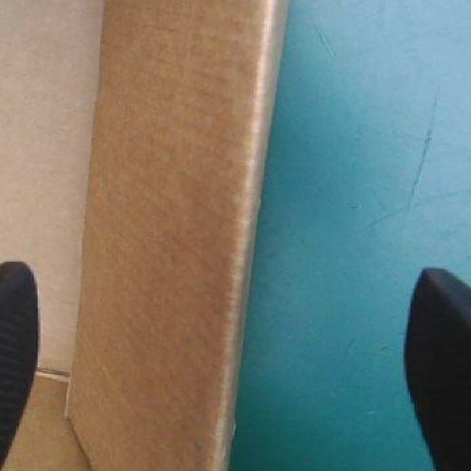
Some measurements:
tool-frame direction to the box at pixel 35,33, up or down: Up.
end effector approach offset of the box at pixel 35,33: 15.1 cm.
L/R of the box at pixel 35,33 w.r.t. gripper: Left.
